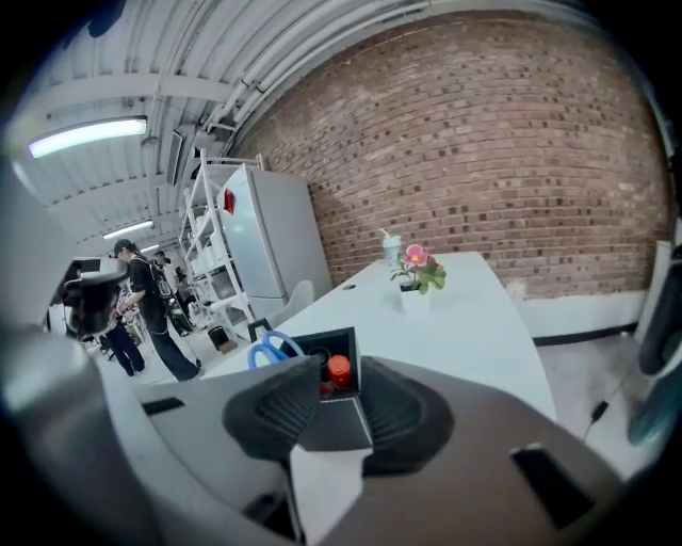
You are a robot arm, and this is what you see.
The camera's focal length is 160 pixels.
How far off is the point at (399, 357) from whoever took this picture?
25.7 cm.

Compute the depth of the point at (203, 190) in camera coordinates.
125.4 cm.

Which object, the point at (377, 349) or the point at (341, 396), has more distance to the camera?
The point at (377, 349).

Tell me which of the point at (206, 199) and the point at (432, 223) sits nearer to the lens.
The point at (432, 223).

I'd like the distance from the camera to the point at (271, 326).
85.2 cm.

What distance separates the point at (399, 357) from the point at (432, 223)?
92.7 cm.

